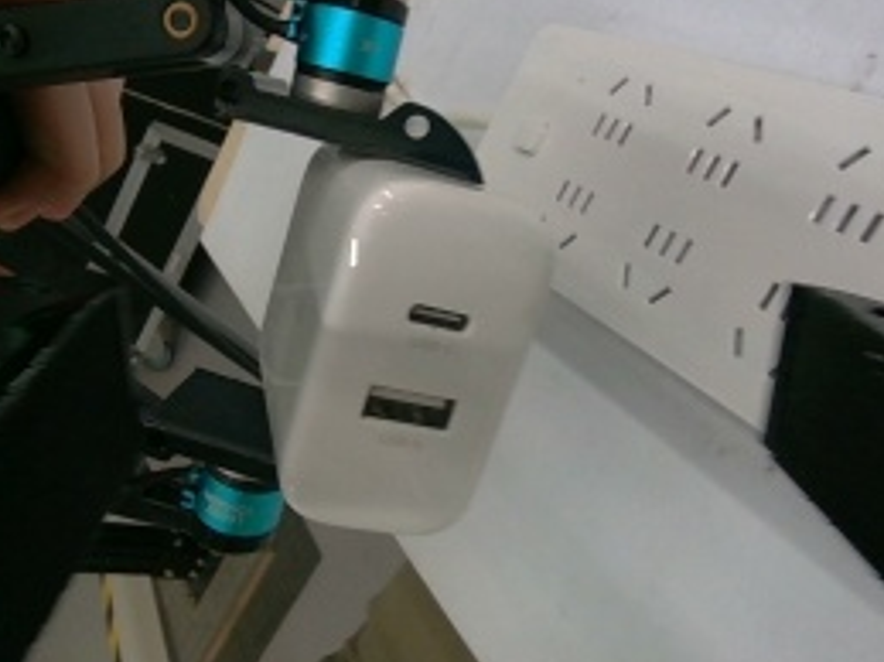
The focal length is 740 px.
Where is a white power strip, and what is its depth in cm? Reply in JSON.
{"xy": [721, 182], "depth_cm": 21.1}
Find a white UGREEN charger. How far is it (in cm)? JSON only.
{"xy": [414, 274], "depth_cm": 8.0}
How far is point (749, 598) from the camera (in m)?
0.203
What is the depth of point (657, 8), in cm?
28.3
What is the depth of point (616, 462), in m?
0.245
